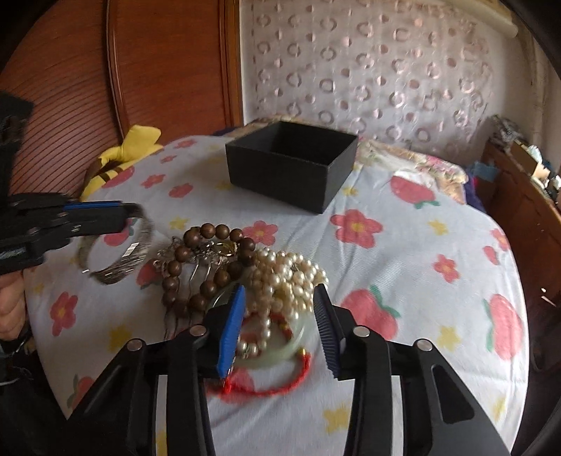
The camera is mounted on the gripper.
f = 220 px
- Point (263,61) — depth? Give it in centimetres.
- around 161.7 cm
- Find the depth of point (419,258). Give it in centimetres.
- around 18.1 cm
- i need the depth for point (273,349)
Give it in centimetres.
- around 12.7 cm
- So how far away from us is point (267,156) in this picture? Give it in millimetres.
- around 212 mm
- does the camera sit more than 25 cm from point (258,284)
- no
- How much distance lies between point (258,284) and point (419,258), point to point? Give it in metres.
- around 0.157 m
